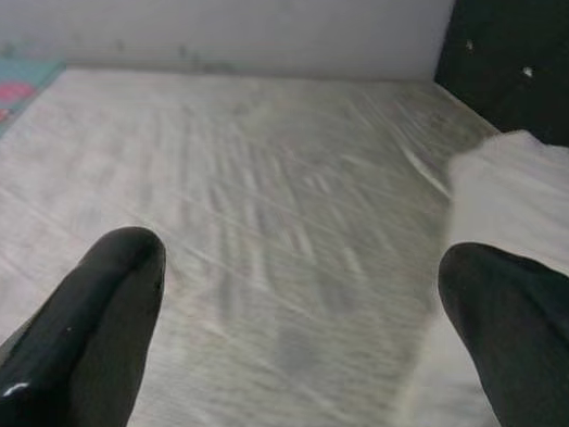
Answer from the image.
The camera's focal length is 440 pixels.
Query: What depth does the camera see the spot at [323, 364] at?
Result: 509 mm
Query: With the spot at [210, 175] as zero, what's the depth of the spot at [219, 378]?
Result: -360 mm
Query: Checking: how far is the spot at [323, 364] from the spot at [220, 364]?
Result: 117 mm
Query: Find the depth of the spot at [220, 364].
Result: 495 mm
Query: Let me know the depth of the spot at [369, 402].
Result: 473 mm
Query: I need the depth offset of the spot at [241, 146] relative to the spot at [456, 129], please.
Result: -194 mm
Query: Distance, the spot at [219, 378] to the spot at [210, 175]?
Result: 444 mm
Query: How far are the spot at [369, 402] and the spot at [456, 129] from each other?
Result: 865 mm
